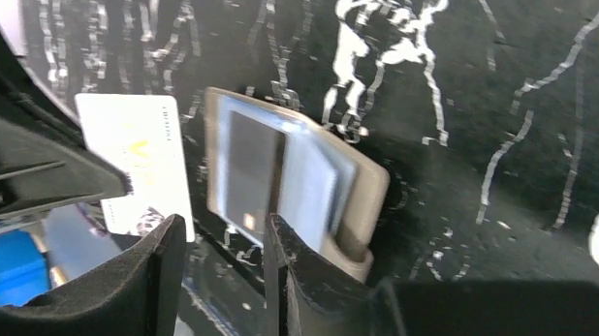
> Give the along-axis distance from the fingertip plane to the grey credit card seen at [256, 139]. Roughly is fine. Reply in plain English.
The axial distance from the jaws to the grey credit card seen at [256, 139] is 4 in.
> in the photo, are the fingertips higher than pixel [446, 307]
Yes.
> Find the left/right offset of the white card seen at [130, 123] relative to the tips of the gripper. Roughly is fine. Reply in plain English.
Laterally, the white card seen at [130, 123] lies away from the gripper tips by 2 in to the left.
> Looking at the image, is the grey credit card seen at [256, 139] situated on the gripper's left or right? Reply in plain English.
Relative to the end effector, the grey credit card seen at [256, 139] falls on the right.
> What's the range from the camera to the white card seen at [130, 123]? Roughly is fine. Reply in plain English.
From the viewpoint of this photo, the white card seen at [130, 123] is 8 in away.
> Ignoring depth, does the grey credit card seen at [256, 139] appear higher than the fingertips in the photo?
Yes.
